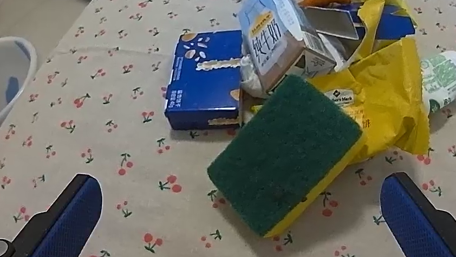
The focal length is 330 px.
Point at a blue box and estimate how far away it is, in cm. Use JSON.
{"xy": [206, 81], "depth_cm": 26.1}
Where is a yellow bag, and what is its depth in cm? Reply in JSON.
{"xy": [382, 101], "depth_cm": 20.1}
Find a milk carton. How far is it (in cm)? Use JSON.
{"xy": [276, 35], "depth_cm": 25.5}
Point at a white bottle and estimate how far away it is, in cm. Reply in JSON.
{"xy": [448, 76], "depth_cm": 24.9}
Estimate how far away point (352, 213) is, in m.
0.20
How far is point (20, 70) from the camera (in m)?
0.43
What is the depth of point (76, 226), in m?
0.09
